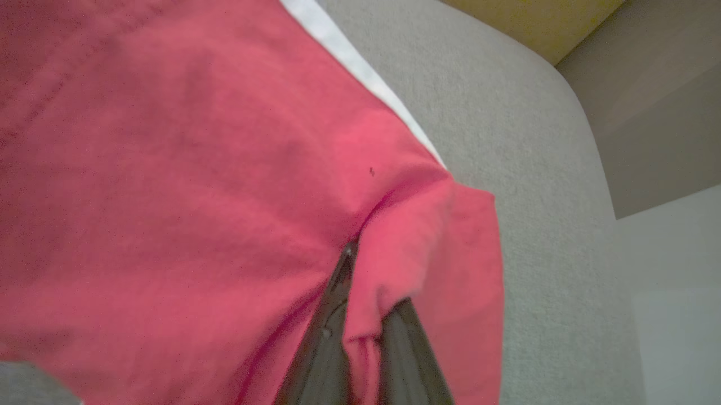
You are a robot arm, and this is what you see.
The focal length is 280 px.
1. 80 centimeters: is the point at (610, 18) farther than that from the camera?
No.
